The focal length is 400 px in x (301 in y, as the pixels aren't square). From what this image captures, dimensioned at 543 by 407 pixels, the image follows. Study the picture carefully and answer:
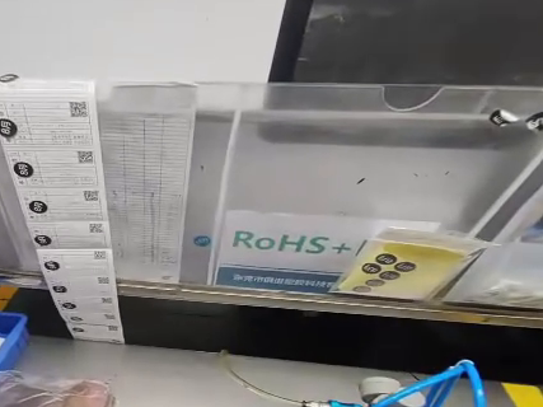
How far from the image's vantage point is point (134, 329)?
1.63 meters

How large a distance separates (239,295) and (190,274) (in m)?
0.07

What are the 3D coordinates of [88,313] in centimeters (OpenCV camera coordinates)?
(-25.4, 19.8, 51.4)

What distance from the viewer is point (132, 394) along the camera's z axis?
19.32 inches

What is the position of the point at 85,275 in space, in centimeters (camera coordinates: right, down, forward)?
(-22.9, 11.0, 46.8)

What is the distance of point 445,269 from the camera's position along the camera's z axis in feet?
1.62

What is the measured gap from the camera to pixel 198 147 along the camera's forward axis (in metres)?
0.41

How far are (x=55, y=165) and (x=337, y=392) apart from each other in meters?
0.55

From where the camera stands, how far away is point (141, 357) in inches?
23.41

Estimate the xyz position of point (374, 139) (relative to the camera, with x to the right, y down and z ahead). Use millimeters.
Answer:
(79, -64, 416)

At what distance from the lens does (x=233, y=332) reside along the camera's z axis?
1.60 m

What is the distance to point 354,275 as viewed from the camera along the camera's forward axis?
0.50 metres

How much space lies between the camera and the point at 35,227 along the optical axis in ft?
1.36

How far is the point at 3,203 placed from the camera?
1.380ft

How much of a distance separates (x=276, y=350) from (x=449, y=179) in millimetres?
1369
